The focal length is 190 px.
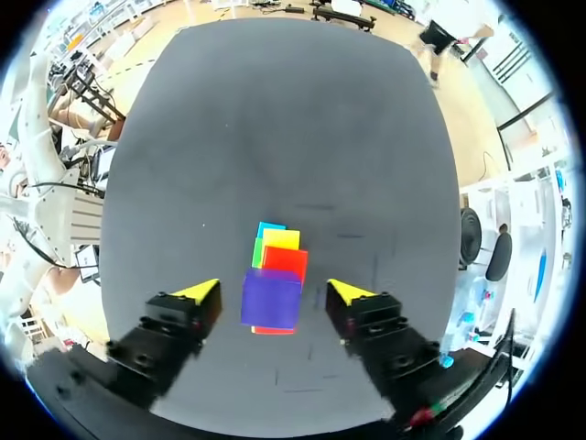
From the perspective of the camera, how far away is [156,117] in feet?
0.869

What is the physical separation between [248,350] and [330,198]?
0.809 ft

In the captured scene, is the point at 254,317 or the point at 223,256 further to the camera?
the point at 223,256

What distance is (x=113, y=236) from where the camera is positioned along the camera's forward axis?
23.9 cm

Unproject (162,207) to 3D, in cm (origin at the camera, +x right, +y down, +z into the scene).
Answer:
(-17.2, -0.9, 24.7)

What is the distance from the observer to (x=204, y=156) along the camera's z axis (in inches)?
10.10

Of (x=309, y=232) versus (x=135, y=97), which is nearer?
(x=309, y=232)

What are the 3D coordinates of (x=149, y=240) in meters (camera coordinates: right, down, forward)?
(-0.195, 0.041, 0.241)

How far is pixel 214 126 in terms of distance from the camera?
0.861ft

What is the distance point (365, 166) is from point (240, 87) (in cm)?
24.0

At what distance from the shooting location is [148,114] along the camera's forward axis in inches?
10.47

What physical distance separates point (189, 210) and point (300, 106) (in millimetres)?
227

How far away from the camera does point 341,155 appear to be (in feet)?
0.853

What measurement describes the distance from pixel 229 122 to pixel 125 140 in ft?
0.703

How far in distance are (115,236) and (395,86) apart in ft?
1.956

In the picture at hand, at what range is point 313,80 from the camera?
0.276 m

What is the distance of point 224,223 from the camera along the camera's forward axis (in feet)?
0.808

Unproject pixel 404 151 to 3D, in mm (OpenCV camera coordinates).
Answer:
(207, -103, 263)

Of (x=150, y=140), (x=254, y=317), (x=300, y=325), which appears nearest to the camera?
(x=254, y=317)

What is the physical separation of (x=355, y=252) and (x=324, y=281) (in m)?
0.058

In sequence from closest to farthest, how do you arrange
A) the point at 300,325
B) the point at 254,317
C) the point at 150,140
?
the point at 254,317 → the point at 300,325 → the point at 150,140

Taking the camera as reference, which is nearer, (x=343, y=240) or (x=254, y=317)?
(x=254, y=317)

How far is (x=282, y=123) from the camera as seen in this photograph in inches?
10.40
